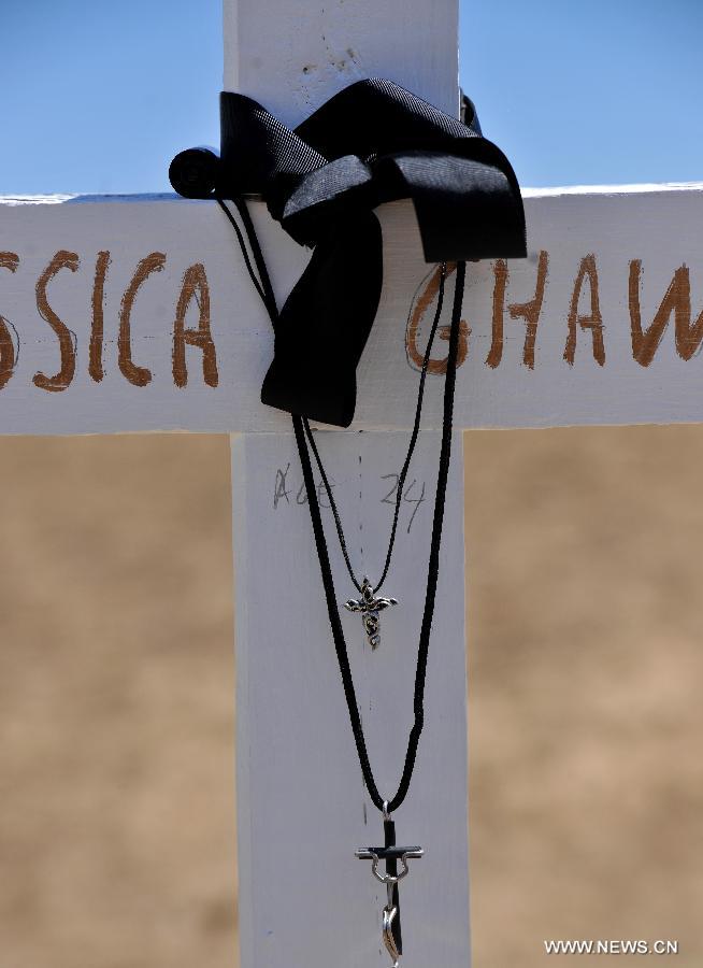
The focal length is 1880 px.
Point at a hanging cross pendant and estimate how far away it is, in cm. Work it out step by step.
Pixel: (370, 611)
Edges: (364, 574), (375, 648)
Size in the image = √((375 - 364)² + (648 - 574)²) = 75 px
True size ≈ 2.8 cm
Distance from the camera = focal length · true size / size in the image = 1880 · 2.8 / 75 = 70.2 cm
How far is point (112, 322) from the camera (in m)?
0.715
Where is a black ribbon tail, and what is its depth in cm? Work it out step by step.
Pixel: (328, 324)
Edges: (300, 412), (362, 212)
Size in the image = √((362 - 300)² + (412 - 212)²) = 209 px
True size ≈ 7.8 cm
Distance from the camera = focal length · true size / size in the image = 1880 · 7.8 / 209 = 70.2 cm
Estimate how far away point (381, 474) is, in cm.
72.8
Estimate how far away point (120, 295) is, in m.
0.715
